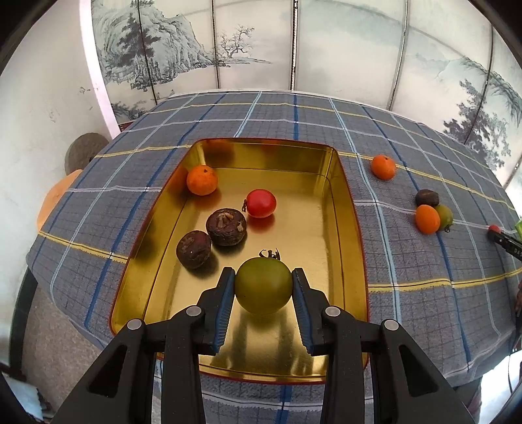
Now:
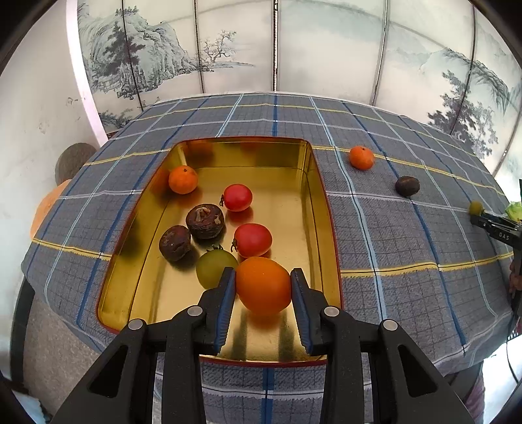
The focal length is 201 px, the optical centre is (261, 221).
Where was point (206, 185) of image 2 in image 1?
[225, 187]
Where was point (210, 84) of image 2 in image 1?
[226, 79]
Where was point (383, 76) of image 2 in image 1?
[401, 81]
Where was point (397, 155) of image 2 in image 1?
[417, 166]
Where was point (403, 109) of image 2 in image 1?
[419, 116]
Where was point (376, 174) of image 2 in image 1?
[397, 185]
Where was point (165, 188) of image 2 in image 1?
[183, 188]
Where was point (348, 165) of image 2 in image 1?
[370, 173]
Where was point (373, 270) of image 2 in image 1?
[392, 284]
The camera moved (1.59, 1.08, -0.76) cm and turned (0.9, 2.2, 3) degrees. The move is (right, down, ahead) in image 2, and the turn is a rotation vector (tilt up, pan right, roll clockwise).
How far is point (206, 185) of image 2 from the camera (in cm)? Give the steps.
Match in image 1: (225, 187)
Lens distortion: small
With the camera's turn undone = (225, 187) rotated by (-0.9, -2.2, -3) degrees = (215, 192)
Parallax in x = 215 - 206 = 9 px, too small to triangulate
Depth ≈ 24.8 cm
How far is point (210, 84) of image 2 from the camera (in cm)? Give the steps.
Match in image 1: (226, 79)
Lens distortion: too large to triangulate
Depth ≈ 92.7 cm
